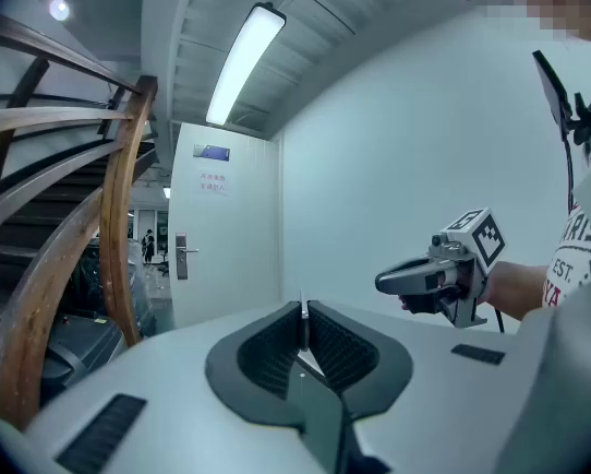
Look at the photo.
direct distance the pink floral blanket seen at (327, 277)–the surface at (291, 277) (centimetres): not in the image
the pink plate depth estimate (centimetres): can't see any pink plate
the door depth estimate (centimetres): 126.3
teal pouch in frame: no
